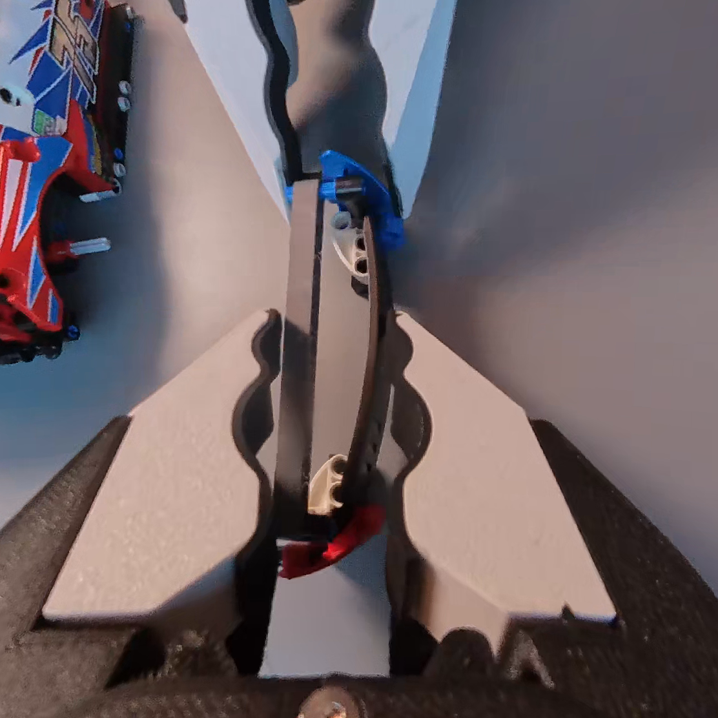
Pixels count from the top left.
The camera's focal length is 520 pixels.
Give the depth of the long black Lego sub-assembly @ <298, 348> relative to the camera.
About 143 mm.

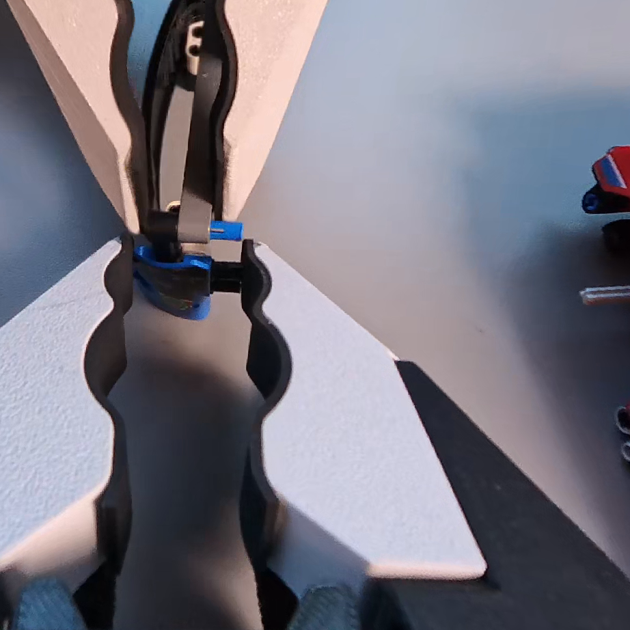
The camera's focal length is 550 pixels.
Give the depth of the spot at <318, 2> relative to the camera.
About 110 mm.

